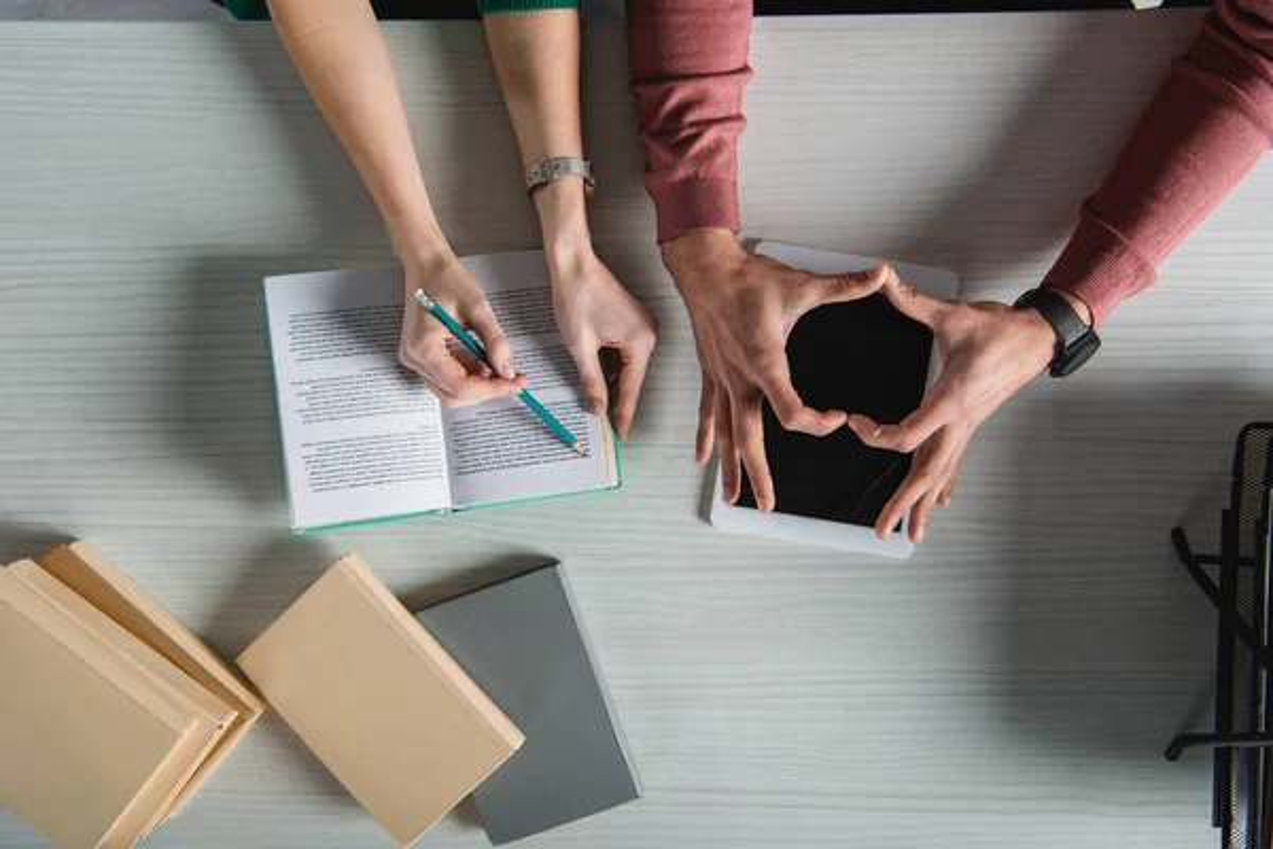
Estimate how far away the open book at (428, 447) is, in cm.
84.7
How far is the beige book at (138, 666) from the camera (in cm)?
81.1
